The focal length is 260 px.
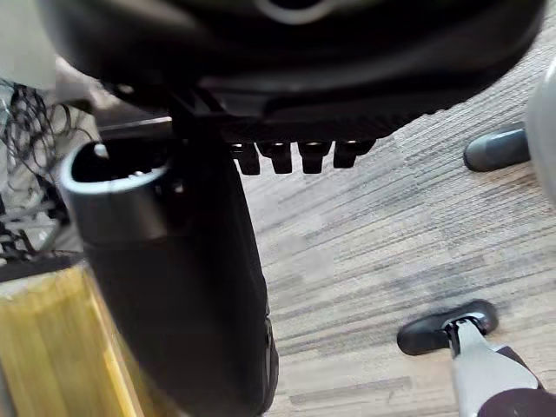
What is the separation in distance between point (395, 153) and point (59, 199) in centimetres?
104.8

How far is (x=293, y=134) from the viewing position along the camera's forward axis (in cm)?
6.4

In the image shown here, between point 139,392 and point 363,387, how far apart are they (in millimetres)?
456

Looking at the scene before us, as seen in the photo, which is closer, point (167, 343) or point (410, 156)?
point (167, 343)

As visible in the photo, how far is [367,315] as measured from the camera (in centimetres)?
55.9

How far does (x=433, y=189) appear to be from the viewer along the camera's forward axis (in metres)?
0.494

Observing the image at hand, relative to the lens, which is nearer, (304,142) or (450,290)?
(304,142)

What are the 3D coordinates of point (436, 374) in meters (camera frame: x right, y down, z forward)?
(0.305, 0.323, 0.516)

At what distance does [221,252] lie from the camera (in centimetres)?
5.4

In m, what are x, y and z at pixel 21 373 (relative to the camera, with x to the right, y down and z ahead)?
(-0.367, 0.225, 0.350)

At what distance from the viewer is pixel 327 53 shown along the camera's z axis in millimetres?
41

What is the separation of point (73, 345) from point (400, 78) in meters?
0.591

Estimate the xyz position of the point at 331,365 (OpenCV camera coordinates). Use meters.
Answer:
(0.111, 0.352, 0.600)

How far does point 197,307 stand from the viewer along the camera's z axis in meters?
0.054

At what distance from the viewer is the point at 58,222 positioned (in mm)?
860

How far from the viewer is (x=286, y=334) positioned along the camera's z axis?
0.638 metres

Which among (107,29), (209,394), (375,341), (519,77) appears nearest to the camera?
(107,29)

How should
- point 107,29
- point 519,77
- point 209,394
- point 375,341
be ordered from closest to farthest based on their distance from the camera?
point 107,29 → point 209,394 → point 519,77 → point 375,341

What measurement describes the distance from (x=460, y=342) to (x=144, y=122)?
1.771ft

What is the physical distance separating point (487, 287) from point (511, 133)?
0.273 m

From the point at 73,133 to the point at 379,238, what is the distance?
100.2cm

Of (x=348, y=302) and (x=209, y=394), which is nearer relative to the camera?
(x=209, y=394)

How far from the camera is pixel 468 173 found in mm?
472
